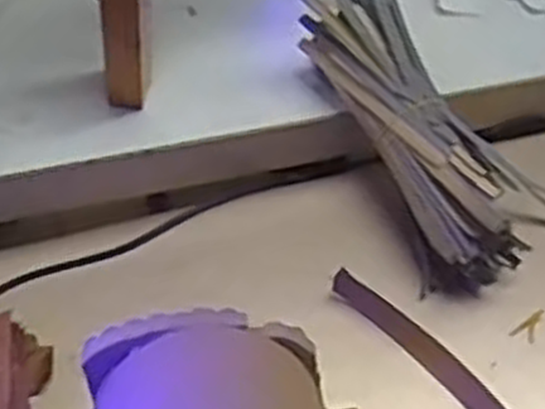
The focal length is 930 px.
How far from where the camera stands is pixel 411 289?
0.576 metres

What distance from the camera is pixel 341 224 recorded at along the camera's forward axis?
595mm

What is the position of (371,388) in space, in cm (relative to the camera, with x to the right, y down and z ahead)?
(6.0, 11.0, 55.2)

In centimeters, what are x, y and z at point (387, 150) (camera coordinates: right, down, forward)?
(7.4, -3.3, 60.9)

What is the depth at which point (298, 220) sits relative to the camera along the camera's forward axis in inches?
23.54

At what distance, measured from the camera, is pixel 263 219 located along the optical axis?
0.602m

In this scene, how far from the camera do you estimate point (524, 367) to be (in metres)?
0.543

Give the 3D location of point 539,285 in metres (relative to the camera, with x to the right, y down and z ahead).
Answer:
(0.168, 0.052, 0.587)

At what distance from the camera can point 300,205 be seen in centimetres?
60.4

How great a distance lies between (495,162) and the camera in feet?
1.981

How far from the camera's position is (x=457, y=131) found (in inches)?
23.52

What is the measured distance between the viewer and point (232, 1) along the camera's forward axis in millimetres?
691
